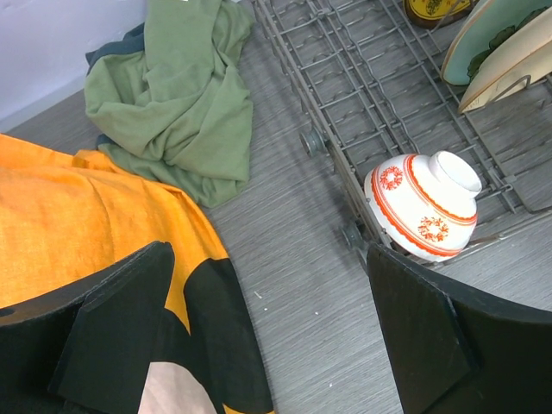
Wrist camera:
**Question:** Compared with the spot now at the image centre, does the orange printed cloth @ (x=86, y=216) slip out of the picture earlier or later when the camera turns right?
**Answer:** earlier

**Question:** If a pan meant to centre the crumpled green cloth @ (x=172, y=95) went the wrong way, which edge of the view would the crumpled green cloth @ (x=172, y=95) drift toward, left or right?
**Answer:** left

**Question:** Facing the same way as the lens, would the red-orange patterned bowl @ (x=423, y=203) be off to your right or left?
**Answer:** right

